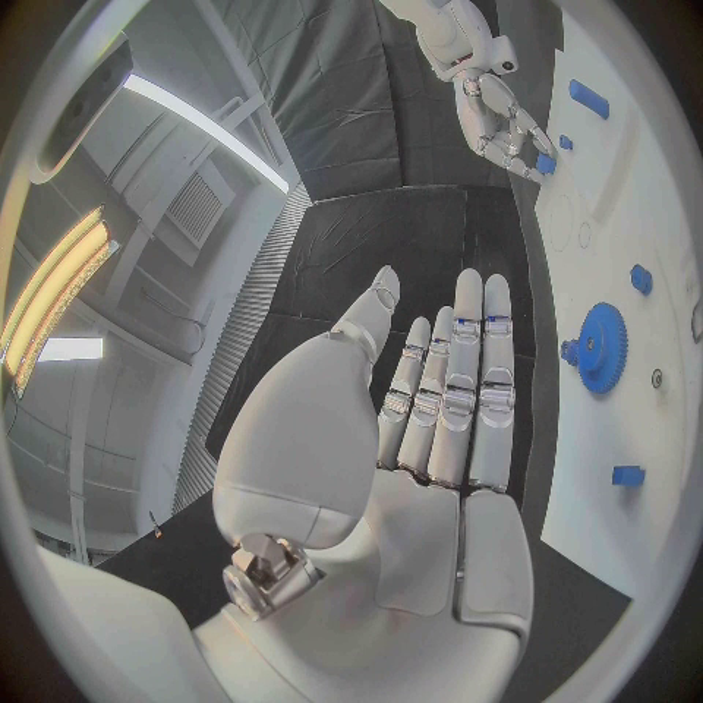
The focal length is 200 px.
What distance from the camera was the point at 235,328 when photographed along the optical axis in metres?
1.273

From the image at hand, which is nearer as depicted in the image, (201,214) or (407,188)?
(407,188)

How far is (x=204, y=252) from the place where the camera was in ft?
4.630

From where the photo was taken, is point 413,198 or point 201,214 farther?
point 201,214

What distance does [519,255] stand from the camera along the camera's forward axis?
0.623m

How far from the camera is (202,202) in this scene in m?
1.246

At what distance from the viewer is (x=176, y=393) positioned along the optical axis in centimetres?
120.3

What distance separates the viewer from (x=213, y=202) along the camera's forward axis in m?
1.337

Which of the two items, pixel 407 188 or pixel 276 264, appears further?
pixel 276 264

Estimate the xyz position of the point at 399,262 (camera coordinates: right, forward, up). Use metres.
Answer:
(0.197, 0.851, 0.331)

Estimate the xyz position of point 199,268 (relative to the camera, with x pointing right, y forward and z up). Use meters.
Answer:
(-1.378, 1.390, 0.608)

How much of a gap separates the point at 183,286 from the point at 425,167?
196.0cm

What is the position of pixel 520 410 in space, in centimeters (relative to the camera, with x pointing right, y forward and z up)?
(53.0, 50.1, -14.5)

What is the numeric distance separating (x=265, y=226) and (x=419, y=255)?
1545mm

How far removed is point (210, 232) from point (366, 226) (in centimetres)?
148.0

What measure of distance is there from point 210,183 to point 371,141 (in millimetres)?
1450

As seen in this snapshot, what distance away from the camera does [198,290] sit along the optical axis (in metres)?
1.376

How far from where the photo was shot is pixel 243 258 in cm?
157.3

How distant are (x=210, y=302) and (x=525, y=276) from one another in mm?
2087

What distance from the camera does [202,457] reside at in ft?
3.360

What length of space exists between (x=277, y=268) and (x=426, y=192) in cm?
102.1
